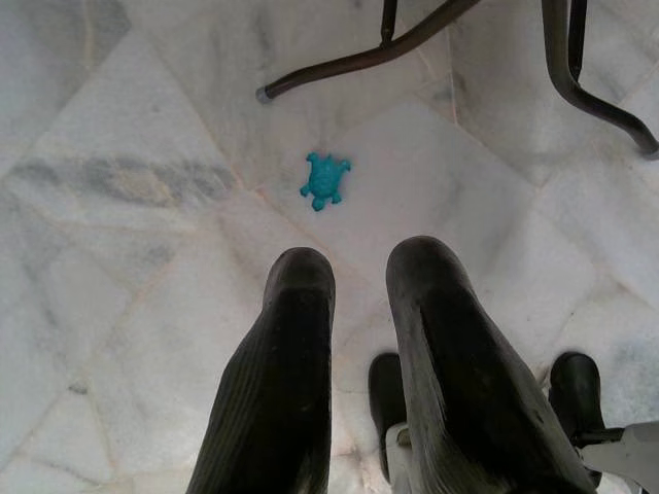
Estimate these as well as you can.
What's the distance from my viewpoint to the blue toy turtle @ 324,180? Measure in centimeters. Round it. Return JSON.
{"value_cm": 66}
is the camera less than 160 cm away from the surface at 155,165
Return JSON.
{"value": true}
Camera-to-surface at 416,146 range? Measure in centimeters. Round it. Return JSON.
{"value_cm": 66}
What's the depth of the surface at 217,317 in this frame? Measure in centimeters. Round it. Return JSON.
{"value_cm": 66}
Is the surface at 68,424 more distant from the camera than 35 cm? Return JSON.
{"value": true}
